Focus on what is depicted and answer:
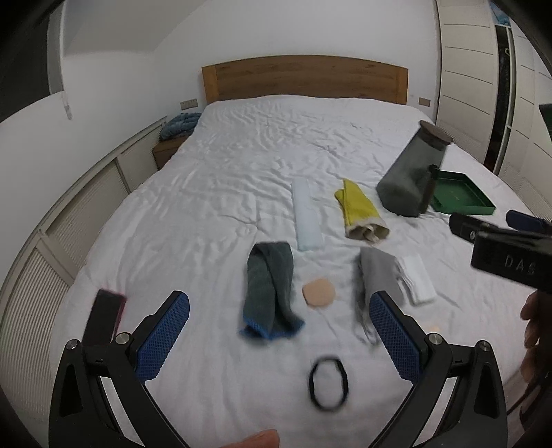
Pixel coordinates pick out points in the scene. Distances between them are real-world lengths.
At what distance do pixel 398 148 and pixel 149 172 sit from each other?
1535mm

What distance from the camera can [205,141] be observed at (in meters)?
0.847

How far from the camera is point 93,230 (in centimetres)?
80.8

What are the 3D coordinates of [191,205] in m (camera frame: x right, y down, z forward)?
(-0.198, -0.066, 0.476)

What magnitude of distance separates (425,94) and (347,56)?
2.896 ft

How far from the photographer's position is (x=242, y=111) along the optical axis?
1.082 metres

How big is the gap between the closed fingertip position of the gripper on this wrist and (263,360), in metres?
0.162

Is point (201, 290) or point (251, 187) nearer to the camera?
point (201, 290)

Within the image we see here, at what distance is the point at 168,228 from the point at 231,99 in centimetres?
140.7

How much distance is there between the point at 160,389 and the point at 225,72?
177.2 cm

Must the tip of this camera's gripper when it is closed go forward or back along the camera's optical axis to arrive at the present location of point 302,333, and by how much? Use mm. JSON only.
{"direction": "forward", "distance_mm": 128}

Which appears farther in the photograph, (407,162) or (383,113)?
(383,113)

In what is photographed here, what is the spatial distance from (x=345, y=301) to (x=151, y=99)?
5.914 ft

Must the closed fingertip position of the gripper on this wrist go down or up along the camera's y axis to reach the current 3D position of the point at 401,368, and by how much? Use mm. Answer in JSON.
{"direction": "down", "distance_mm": 23}

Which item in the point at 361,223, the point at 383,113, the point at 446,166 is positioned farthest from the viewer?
the point at 383,113

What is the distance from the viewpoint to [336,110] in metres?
1.074

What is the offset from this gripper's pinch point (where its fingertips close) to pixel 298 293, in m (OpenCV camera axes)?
(0.035, 0.053, 0.172)

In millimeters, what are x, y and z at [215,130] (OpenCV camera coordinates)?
(-305, -522, 963)

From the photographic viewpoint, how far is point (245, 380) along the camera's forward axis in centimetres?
21.4

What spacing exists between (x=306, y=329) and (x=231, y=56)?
1.766 metres

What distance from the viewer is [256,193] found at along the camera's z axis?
0.496 m

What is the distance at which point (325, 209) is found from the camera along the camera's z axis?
0.440 m

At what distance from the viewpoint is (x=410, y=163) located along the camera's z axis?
14.68 inches

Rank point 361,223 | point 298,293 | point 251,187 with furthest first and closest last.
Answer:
point 251,187 > point 361,223 > point 298,293

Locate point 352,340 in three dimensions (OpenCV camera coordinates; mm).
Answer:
(102, 141, 242)

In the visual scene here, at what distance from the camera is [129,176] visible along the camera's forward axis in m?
1.089

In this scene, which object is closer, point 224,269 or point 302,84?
point 224,269
